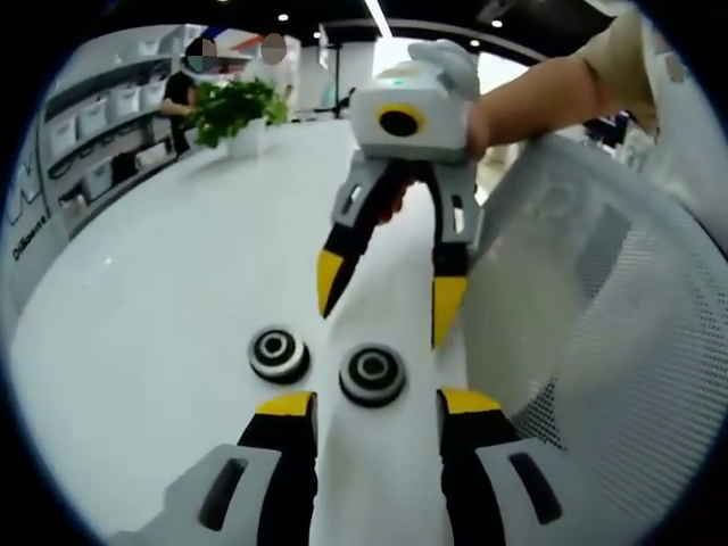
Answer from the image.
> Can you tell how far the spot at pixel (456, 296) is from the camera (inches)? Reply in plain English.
Close to 5.7 inches.
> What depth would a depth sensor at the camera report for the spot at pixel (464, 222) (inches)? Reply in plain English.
Close to 5.7 inches.
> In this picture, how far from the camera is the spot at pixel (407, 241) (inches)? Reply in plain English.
About 11.4 inches from the camera.
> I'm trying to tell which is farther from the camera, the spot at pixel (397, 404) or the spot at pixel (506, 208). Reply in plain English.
The farther one is the spot at pixel (506, 208).
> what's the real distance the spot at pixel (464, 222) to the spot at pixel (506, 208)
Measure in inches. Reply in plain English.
roughly 5.5 inches
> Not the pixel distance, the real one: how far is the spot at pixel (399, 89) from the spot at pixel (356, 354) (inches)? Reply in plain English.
I'd say 6.4 inches.
